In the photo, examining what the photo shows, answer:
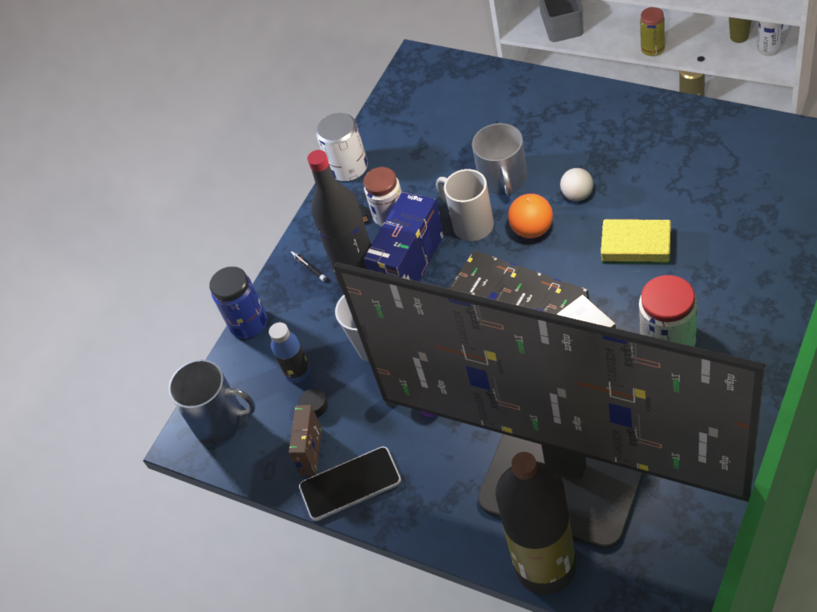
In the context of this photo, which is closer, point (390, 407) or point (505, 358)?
point (505, 358)

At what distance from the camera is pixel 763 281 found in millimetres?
1951

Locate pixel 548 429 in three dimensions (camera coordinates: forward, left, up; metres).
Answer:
(1.686, -0.193, -0.171)

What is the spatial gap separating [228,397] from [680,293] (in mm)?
712

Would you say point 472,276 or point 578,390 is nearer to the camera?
point 578,390

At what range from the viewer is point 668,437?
1.569m

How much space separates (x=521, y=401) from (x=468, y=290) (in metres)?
0.402

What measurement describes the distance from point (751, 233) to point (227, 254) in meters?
1.681

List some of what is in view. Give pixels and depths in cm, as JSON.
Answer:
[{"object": "bottle", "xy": [337, 216], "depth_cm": 192.8}]

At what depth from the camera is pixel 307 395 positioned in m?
1.953

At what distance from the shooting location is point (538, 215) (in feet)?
6.665

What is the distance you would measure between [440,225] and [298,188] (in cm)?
137.7

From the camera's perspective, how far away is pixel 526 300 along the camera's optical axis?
1.983 m

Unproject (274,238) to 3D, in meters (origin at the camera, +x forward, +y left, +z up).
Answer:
(3.320, 0.363, 0.183)

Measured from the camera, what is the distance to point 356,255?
6.589ft

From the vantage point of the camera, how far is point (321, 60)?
370.0 centimetres

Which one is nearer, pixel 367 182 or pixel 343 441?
pixel 343 441

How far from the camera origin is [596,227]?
2.073 metres
